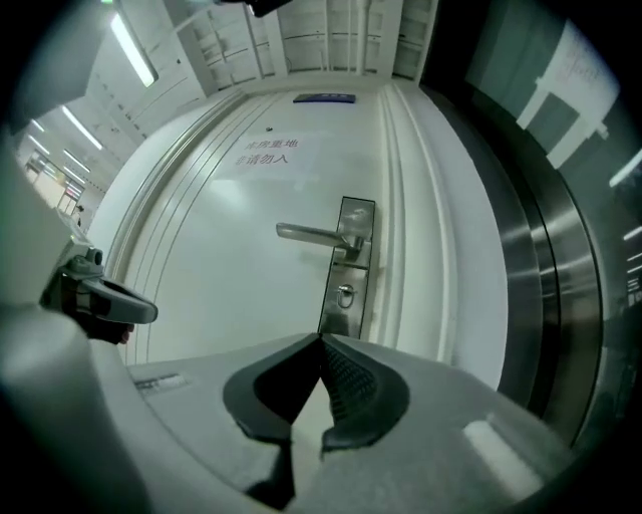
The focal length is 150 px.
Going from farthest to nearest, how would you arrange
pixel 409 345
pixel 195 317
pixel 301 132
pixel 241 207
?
pixel 301 132 > pixel 241 207 > pixel 195 317 > pixel 409 345

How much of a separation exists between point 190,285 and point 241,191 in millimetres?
264

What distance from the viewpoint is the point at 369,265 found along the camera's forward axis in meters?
0.259

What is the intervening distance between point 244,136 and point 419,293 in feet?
2.399

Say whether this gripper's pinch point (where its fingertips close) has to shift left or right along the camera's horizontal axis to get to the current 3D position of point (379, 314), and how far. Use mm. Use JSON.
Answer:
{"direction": "right", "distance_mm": 96}

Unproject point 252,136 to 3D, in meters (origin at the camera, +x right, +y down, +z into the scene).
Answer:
(-0.260, -0.447, 0.446)

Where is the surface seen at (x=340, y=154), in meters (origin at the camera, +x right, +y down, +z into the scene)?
(0.050, -0.280, 0.368)

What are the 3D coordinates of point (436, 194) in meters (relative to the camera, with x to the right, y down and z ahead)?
(0.226, -0.123, 0.246)

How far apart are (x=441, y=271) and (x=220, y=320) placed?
40.6 cm

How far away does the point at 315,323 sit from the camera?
0.242 m

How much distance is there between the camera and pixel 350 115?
17.74 inches

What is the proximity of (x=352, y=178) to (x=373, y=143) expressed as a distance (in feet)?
0.591

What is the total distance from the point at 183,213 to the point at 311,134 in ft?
1.550

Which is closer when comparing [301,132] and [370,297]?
[370,297]

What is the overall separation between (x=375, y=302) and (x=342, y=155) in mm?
376

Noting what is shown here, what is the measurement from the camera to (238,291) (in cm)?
27.0

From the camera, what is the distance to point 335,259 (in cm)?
27.0

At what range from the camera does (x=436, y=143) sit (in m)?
0.335

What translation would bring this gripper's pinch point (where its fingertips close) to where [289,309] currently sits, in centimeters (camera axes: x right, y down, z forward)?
(-5.0, 4.0, 14.6)

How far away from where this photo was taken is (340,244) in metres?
0.220

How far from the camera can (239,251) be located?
296 millimetres

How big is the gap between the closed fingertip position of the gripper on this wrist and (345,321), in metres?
0.145

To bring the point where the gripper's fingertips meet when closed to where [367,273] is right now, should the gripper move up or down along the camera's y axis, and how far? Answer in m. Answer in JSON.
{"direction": "up", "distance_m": 0.023}

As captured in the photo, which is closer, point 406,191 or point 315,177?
point 406,191

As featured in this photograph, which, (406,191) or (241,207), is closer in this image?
(406,191)

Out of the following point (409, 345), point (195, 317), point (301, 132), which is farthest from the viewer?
point (301, 132)

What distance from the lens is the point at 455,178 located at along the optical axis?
0.273 meters
